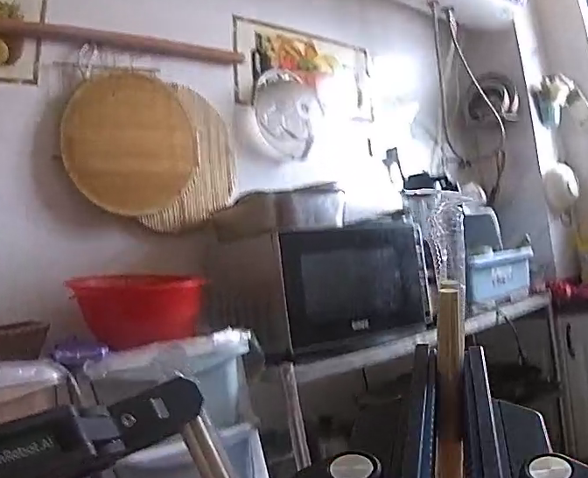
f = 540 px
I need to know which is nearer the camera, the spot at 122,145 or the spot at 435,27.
spot at 122,145
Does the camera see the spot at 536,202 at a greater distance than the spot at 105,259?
Yes
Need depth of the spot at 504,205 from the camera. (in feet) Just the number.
7.1
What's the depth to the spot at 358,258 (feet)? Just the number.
4.1
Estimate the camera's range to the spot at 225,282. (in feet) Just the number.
4.3
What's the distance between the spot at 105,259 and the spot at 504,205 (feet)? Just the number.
5.4
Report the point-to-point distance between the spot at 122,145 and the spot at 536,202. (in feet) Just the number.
5.5
